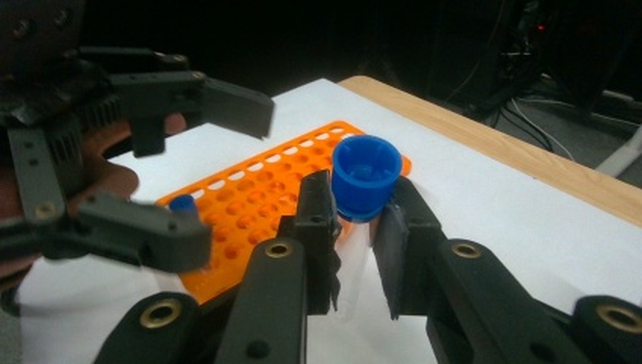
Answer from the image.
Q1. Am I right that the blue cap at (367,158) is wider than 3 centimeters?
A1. no

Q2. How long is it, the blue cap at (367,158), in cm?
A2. 2.0 centimeters

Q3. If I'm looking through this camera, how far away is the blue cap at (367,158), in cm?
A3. 7.4 centimeters

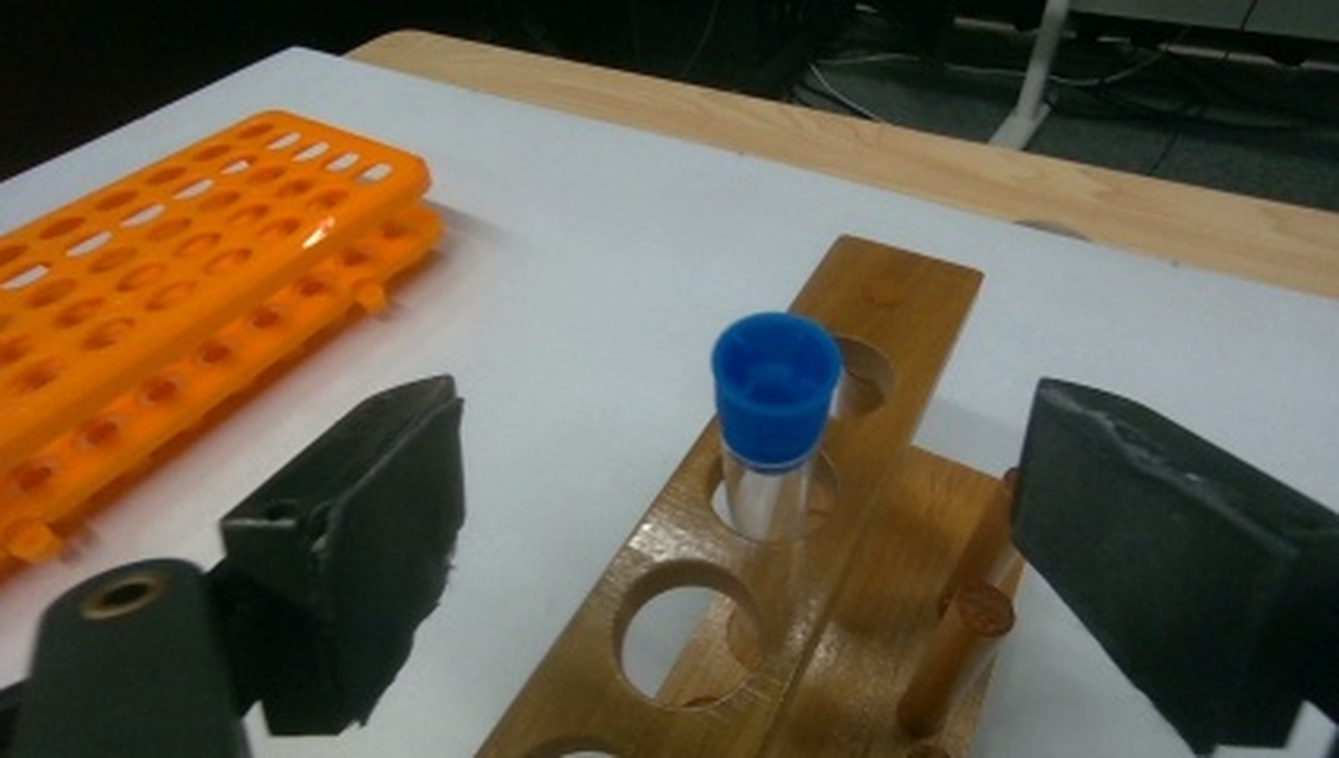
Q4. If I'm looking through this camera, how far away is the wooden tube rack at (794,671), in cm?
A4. 10.1 centimeters

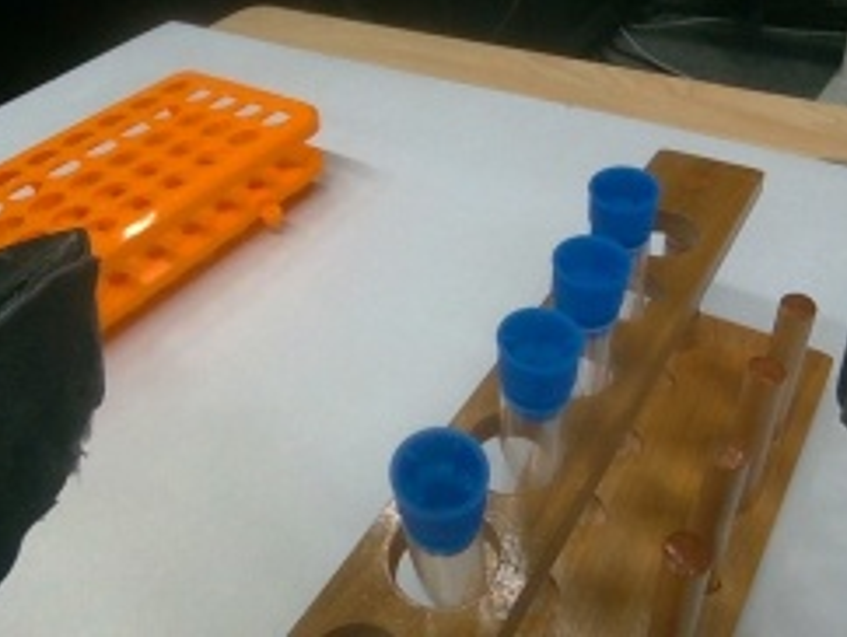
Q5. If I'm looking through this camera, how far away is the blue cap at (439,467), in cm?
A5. 13.0 centimeters

